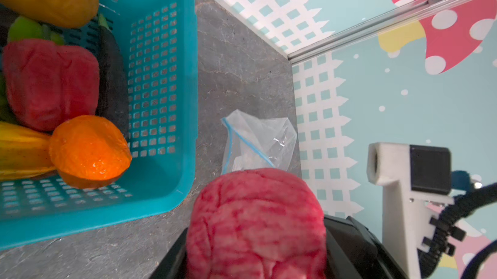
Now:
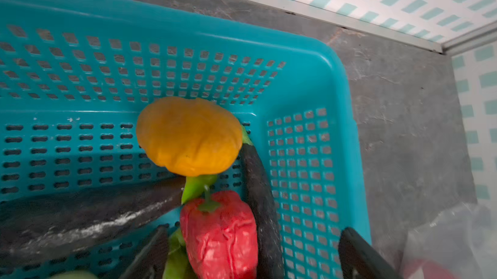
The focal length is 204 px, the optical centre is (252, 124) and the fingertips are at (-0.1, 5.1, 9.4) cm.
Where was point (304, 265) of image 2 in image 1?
[148, 137]
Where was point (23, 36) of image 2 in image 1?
out of view
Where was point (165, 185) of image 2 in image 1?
out of view
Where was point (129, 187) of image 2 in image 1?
out of view
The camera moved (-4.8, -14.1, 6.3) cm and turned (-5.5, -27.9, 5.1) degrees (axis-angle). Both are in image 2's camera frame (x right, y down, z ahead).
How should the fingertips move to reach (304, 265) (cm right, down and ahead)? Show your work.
Same point in image 1: (148, 137)
Lens distortion: small
With the camera's turn undone = (148, 137) rotated by (5.5, 27.9, -5.1) degrees = (256, 121)
Disparity in y = 121 - 265 = -144 px
Pixels from centre = 121 - 124 = -3 px
Depth = (focal length × move down - pixels from centre × move ahead) / disparity = (204 × (-14.1) - (-3) × 6.3) / (-144) = (-2876.4 - (-18.9)) / (-144) = -2857.5 / (-144) = 19.8 cm
Right of the camera ≈ 5.1 cm
Down from the camera ≈ 12.8 cm
From the fingertips = (right, down, depth) - fingertips = (5.1, 12.8, 19.8) - (-0.1, 5.1, 9.4) = (5.2, 7.7, 10.4) cm
Between the fingers? no
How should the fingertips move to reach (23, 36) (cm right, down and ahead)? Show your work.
Same point in image 1: out of view, so can't triangulate
Estimated depth ≈ 11.1 cm
Right of the camera ≈ -12.5 cm
Down from the camera ≈ -4.5 cm
From the fingertips = (right, down, depth) - fingertips = (-12.5, -4.5, 11.1) - (-0.1, 5.1, 9.4) = (-12.4, -9.6, 1.7) cm
Between the fingers? no
